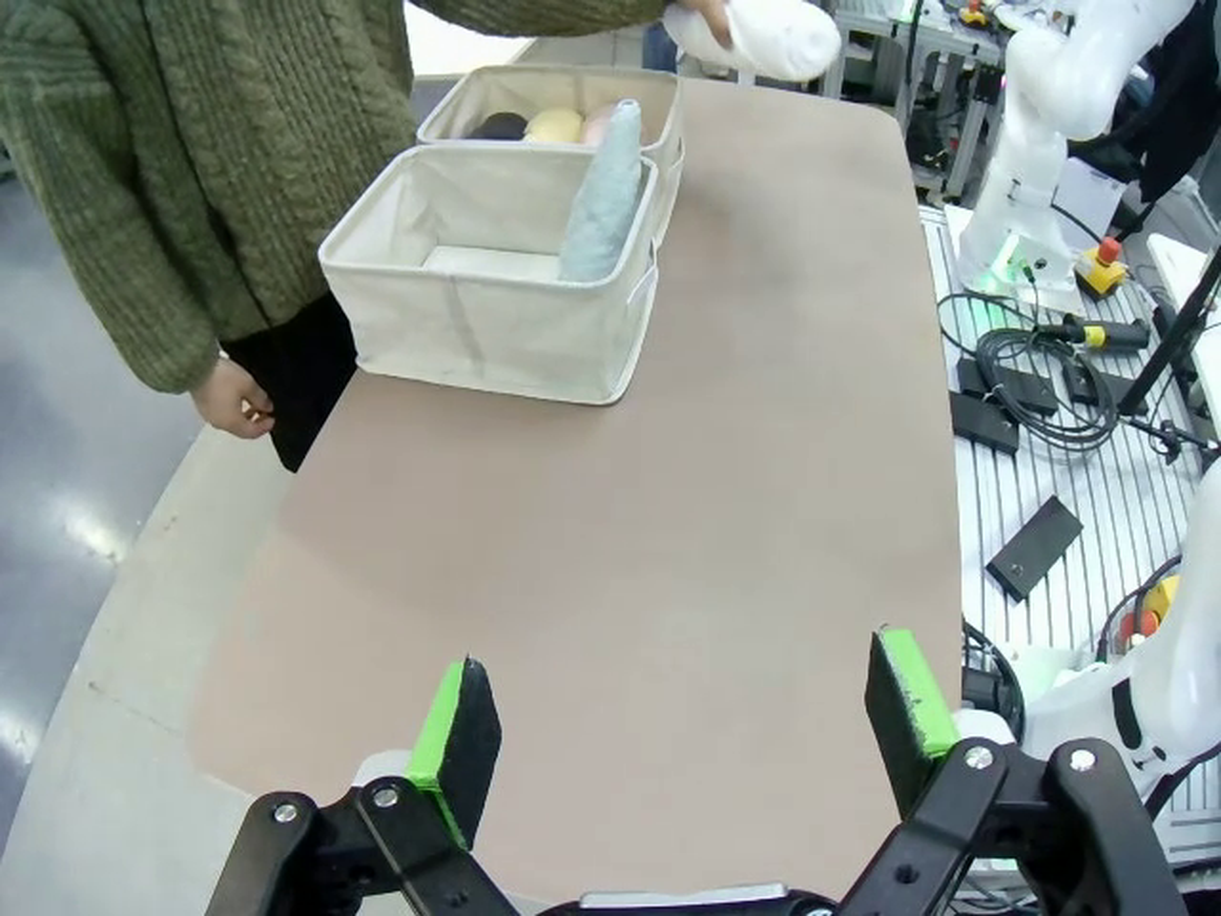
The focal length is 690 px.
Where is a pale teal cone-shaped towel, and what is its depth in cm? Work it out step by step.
Position in the image: (603, 208)
Edges: (583, 185), (636, 201)
Apparent size = sqrt((636 - 583)^2 + (201 - 185)^2) = 55 px
Actual size ≈ 5.1 cm
Depth = focal length * actual size / apparent size = 690 * 5.1 / 55 = 64.0 cm
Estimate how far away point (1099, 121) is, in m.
0.66
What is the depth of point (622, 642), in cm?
50.5
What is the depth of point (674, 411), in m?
0.63
